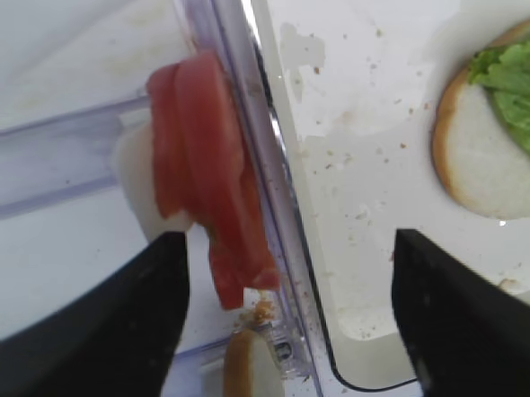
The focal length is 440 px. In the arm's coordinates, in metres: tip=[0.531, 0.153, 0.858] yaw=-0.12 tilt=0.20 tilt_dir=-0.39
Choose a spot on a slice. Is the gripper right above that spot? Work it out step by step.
Slice: at (252, 374)
Going straight down, the gripper lands at: (255, 152)
Gap right in the picture: about -0.010 m
Gap up in the picture: about -0.077 m
Picture right, in the arm's axes = (cos(yaw), sin(yaw)) = (cos(-0.12), sin(-0.12)) = (0.993, -0.120)
Picture up, in the arm's axes = (-sin(yaw), cos(yaw)) = (0.120, 0.993)
Move = gap right * picture right + gap up * picture up = -0.010 * (0.993, -0.120) + (-0.077) * (0.120, 0.993) = (-0.019, -0.075) m
Target = tip + move = (0.531, 0.153) + (-0.019, -0.075) = (0.512, 0.078) m
Length of the move = sqrt((-0.019)^2 + (-0.075)^2) = 0.077 m
Lined up (within 0.02 m)? 0.077 >= 0.02, so no
